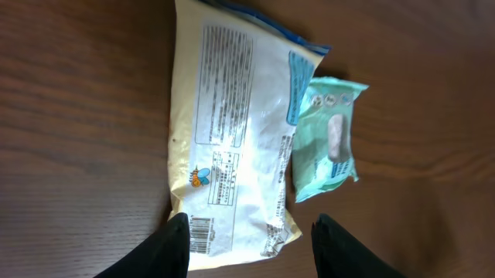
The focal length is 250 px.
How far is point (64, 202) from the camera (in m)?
0.185
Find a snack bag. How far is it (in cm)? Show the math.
Location: (322, 154)
Edges: (322, 192), (334, 78)
Size in the image = sqrt((334 - 322)^2 + (192 - 78)^2) = 115 px
Actual size: about 11.0 cm
Distance from the camera = focal length * actual size / size in the image = 250 * 11.0 / 115 = 23.9 cm
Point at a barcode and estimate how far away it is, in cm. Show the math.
Location: (199, 224)
Edges: (198, 252), (201, 218)
Size in the image = sqrt((201 - 198)^2 + (252 - 218)^2) = 34 px
Actual size: about 2.5 cm
Distance from the camera = focal length * actual size / size in the image = 250 * 2.5 / 34 = 18.4 cm
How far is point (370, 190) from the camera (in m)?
0.312
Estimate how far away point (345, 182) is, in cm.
29.4
